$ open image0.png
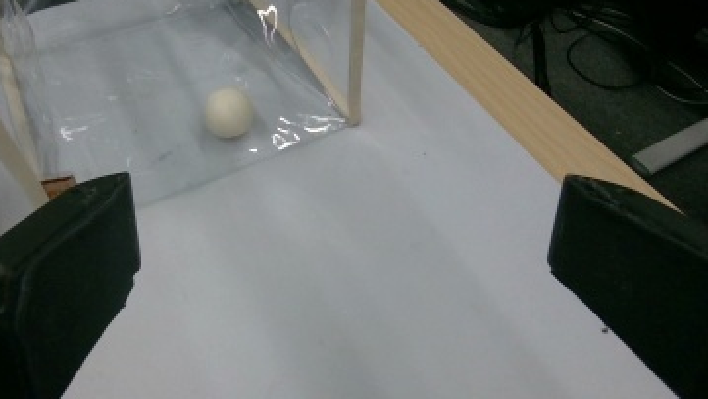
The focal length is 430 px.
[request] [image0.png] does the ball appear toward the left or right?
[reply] left
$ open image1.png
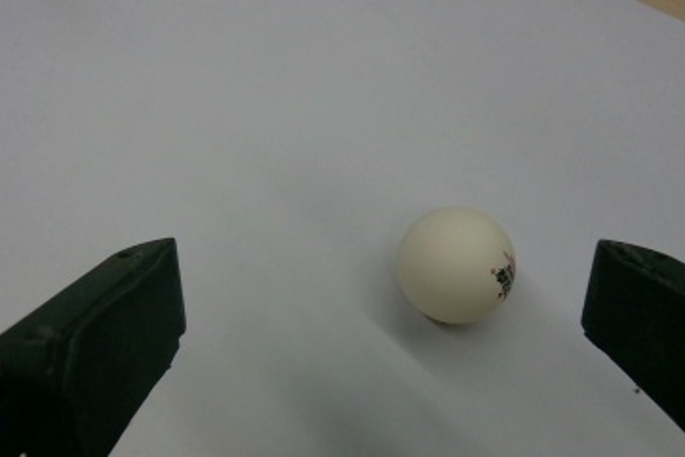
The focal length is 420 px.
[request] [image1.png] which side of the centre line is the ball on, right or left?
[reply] right
